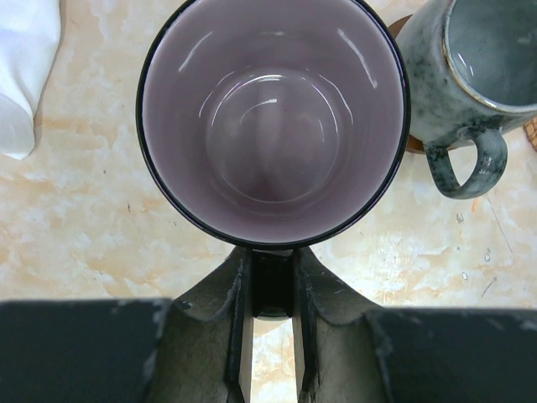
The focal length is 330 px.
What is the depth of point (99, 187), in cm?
25.6
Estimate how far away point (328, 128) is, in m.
0.150
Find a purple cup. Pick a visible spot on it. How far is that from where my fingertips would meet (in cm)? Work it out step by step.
Where the fingertips would meet: pixel (274, 244), depth ≈ 14.9 cm
Purple cup: pixel (273, 102), depth ≈ 15.5 cm
Forward = object depth - fingertip depth = 15.5 - 14.9 = 0.6 cm
Right of the fingertips ≈ -0.1 cm
Down from the fingertips ≈ -6.6 cm
Total distance = √(forward² + right² + down²) = √(0.6² + (-0.1)² + (-6.6)²) = 6.6 cm
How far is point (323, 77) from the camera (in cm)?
14.1
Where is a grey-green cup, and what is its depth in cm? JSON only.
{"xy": [468, 50], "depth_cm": 23.2}
